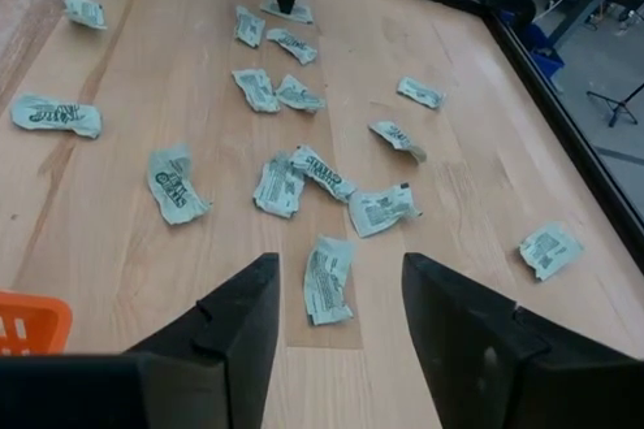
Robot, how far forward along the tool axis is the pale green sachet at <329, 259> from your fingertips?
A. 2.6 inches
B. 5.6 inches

B

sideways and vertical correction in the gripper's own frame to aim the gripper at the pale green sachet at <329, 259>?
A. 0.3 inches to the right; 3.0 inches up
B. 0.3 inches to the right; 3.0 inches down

B

